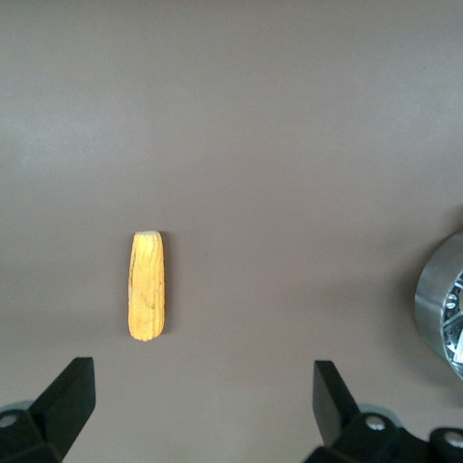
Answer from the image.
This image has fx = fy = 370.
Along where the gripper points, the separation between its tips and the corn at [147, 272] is 34.4 cm.
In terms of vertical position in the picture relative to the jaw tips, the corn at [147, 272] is further up.
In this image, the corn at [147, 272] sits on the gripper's left.
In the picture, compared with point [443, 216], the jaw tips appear lower.
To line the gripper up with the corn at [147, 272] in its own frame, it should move 10.2 cm to the left and 3.4 cm down.
